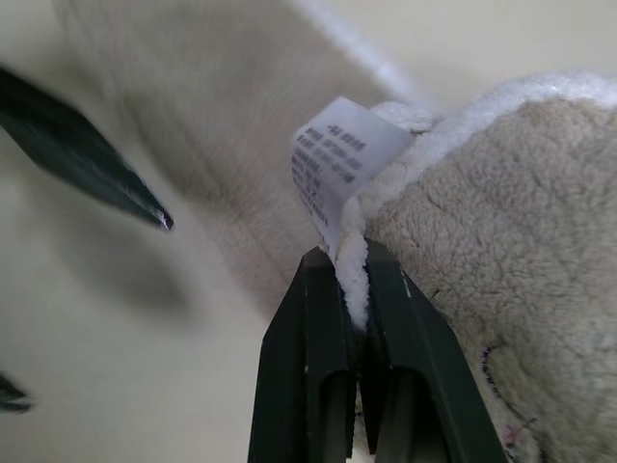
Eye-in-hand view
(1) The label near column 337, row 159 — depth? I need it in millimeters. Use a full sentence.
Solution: The estimated depth of the label near column 337, row 159 from the camera is 93 millimetres.
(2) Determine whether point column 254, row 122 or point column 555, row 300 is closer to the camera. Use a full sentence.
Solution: When point column 254, row 122 and point column 555, row 300 are compared by distance to the camera, the closer is point column 555, row 300.
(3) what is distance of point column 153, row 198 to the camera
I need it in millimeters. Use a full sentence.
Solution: Point column 153, row 198 is at a depth of 111 millimetres.
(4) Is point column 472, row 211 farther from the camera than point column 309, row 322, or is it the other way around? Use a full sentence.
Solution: Of the two, point column 472, row 211 and point column 309, row 322, the farther is point column 472, row 211.
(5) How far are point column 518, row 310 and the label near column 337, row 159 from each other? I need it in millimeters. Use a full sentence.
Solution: Taking depth into account, point column 518, row 310 and the label near column 337, row 159 are 51 millimetres apart.
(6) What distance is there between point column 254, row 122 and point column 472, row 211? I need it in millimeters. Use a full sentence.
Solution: The vector from point column 254, row 122 to point column 472, row 211 has a length of 84 millimetres.
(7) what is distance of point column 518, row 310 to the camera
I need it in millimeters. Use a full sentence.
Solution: The camera sees point column 518, row 310 at a depth of 76 millimetres.
